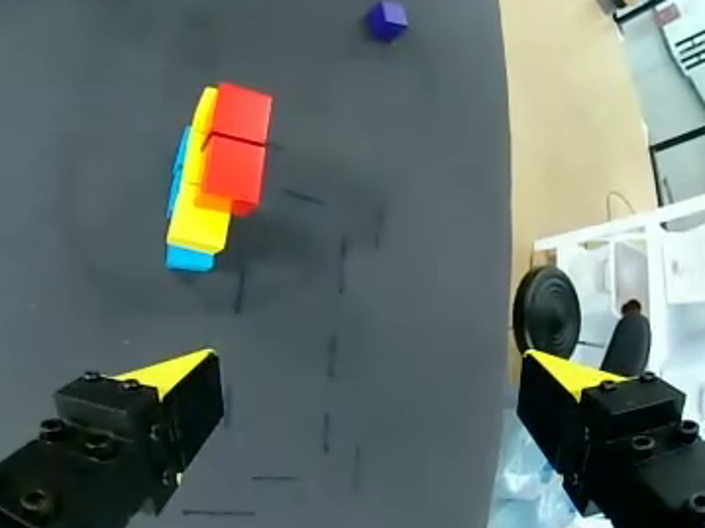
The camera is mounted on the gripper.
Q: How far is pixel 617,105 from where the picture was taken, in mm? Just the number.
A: 2490
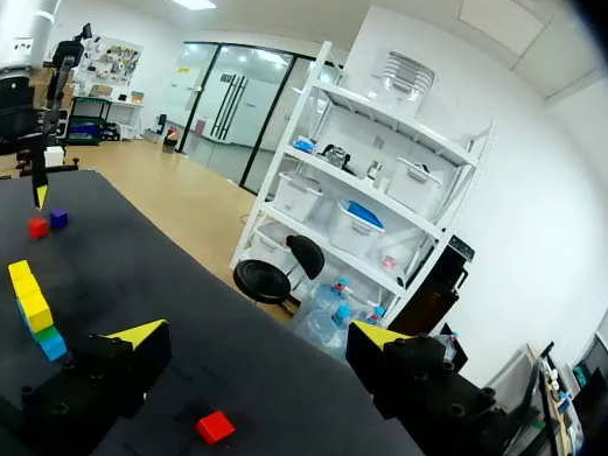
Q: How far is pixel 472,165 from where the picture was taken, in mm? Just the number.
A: 1127
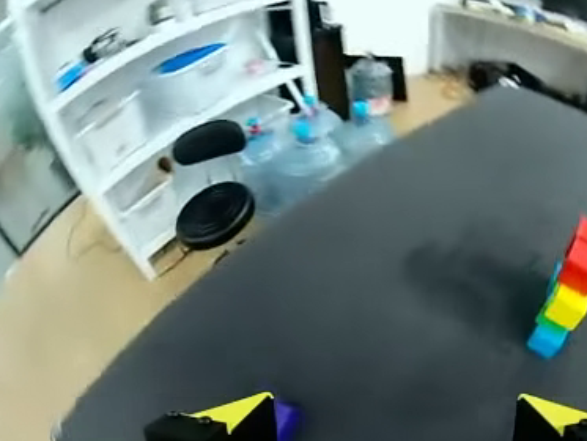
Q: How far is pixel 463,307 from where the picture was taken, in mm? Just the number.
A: 293
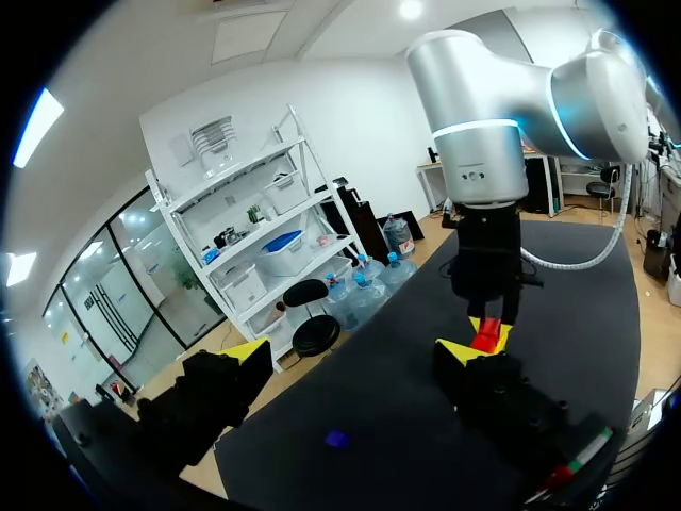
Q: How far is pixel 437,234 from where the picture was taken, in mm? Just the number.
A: 2385
